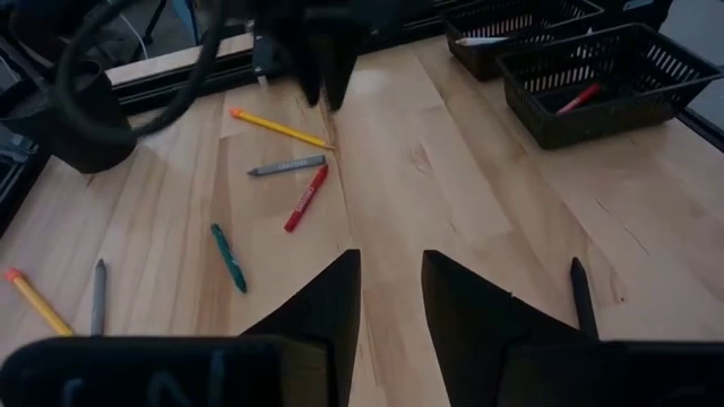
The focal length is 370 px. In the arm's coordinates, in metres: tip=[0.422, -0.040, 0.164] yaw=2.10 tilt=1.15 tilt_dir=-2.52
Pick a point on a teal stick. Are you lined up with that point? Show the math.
Teal stick: pixel (227, 258)
Where the gripper would land, going straight down: below the picture
Error right in the picture ≈ -0.163 m
Error up in the picture ≈ 0.135 m
Picture right, in the arm's axes = (cos(yaw), sin(yaw)) = (cos(2.10), sin(2.10)) = (-0.505, 0.863)
Picture up, in the arm's axes = (-sin(yaw), cos(yaw)) = (-0.863, -0.505)
Move = error right * picture right + error up * picture up = -0.163 * (-0.505, 0.863) + 0.135 * (-0.863, -0.505) = (-0.034, -0.209) m
Target = tip + move = (0.422, -0.040) + (-0.034, -0.209) = (0.388, -0.249) m
Length of the move = sqrt((-0.034)^2 + (-0.209)^2) = 0.212 m
Lined up (within 0.02 m)? 0.212 >= 0.02, so no
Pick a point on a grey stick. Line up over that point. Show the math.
Grey stick: pixel (100, 296)
Where the gripper would land, going straight down: below the picture
Error right in the picture ≈ -0.281 m
Error up in the picture ≈ 0.109 m
Picture right, in the arm's axes = (cos(yaw), sin(yaw)) = (cos(2.10), sin(2.10)) = (-0.505, 0.863)
Picture up, in the arm's axes = (-sin(yaw), cos(yaw)) = (-0.863, -0.505)
Move = error right * picture right + error up * picture up = -0.281 * (-0.505, 0.863) + 0.109 * (-0.863, -0.505) = (0.048, -0.298) m
Target = tip + move = (0.422, -0.040) + (0.048, -0.298) = (0.470, -0.338) m
Length of the move = sqrt(0.048^2 + (-0.298)^2) = 0.302 m
Lined up already (within 0.02 m)? 0.302 >= 0.02, so no
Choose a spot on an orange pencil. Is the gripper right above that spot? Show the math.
Orange pencil: pixel (34, 300)
Where the gripper would land, going straight down: below the picture
Error right in the picture ≈ -0.347 m
Error up in the picture ≈ 0.110 m
Picture right, in the arm's axes = (cos(yaw), sin(yaw)) = (cos(2.10), sin(2.10)) = (-0.505, 0.863)
Picture up, in the arm's axes = (-sin(yaw), cos(yaw)) = (-0.863, -0.505)
Move = error right * picture right + error up * picture up = -0.347 * (-0.505, 0.863) + 0.110 * (-0.863, -0.505) = (0.080, -0.355) m
Target = tip + move = (0.422, -0.040) + (0.080, -0.355) = (0.502, -0.395) m
Length of the move = sqrt(0.080^2 + (-0.355)^2) = 0.364 m
Lined up (within 0.02 m)? 0.364 >= 0.02, so no
